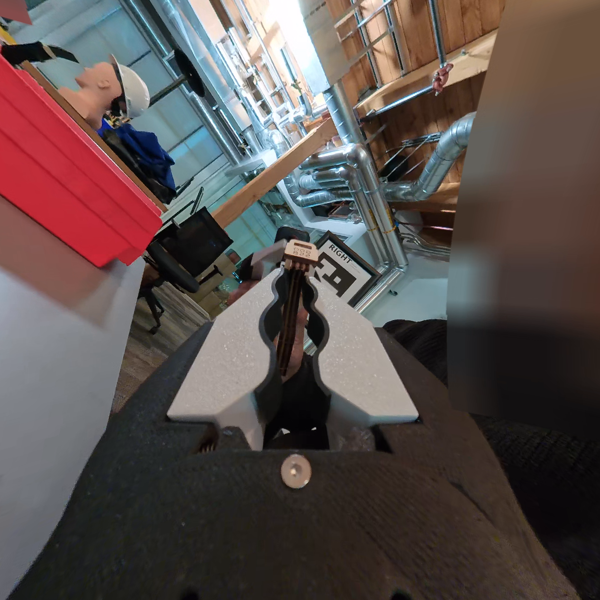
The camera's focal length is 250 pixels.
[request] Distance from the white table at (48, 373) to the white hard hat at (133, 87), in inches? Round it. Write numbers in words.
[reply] Seventy-two inches
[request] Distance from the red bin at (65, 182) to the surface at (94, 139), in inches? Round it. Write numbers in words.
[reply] Fifty-four inches
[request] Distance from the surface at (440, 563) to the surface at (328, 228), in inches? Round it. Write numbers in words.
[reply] One hundred sixty-seven inches
